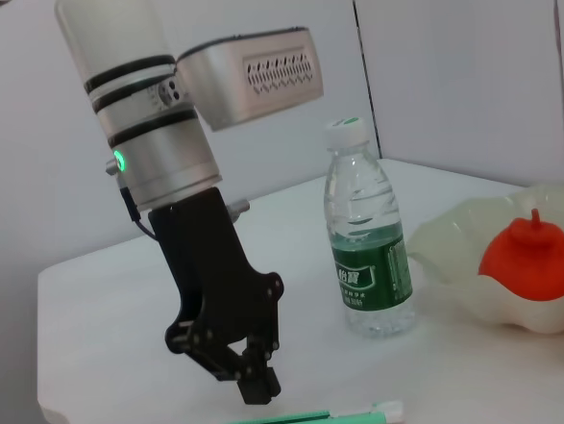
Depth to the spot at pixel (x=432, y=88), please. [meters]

approx. 0.874 meters

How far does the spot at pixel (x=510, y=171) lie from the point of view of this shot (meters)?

approx. 0.790 meters

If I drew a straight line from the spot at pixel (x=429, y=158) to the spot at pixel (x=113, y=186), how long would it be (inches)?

approx. 19.8 inches

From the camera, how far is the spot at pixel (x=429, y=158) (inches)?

approx. 37.1 inches

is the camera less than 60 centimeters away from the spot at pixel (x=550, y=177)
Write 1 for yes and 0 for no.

0

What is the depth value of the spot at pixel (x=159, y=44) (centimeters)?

approx. 34.2 centimeters

